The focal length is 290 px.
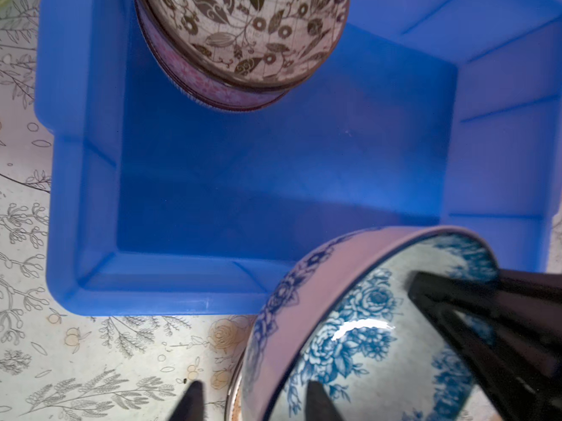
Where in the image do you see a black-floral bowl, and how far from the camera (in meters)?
[244, 19], 0.202 meters

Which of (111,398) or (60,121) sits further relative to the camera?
(111,398)

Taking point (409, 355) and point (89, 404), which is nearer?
point (409, 355)

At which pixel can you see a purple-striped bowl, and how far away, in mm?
[213, 89], 159 mm

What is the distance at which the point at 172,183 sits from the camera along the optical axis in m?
0.224

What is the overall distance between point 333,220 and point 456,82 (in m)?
0.209

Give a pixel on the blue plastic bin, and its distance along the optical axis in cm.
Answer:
(258, 177), 25.4 cm

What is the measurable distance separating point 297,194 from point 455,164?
0.623ft

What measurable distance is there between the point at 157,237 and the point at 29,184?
9.3 centimetres

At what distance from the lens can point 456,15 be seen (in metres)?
0.277

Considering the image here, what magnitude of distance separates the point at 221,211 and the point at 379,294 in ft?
0.470

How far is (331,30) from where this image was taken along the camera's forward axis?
176mm

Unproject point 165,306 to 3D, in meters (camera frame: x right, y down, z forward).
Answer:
(-0.059, 0.045, 0.137)

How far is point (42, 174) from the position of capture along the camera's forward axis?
0.635ft

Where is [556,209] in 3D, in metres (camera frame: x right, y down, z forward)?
(0.231, 0.001, 0.265)

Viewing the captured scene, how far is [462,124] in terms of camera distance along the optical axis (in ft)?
1.099

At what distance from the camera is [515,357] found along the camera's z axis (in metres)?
0.127

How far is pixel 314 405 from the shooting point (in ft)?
0.256

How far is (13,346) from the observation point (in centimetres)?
18.5

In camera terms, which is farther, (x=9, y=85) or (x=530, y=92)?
(x=530, y=92)
